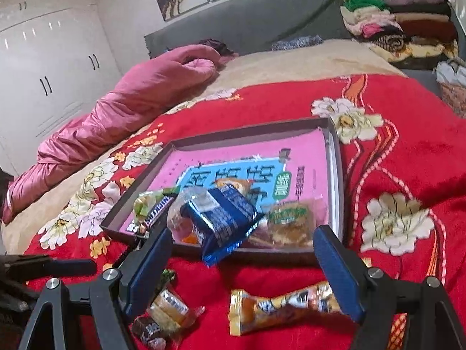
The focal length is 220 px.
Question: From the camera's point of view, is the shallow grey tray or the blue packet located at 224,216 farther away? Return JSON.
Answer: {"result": "shallow grey tray"}

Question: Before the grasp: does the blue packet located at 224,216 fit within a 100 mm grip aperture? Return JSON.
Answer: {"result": true}

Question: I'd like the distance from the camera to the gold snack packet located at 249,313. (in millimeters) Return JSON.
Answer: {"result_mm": 136}

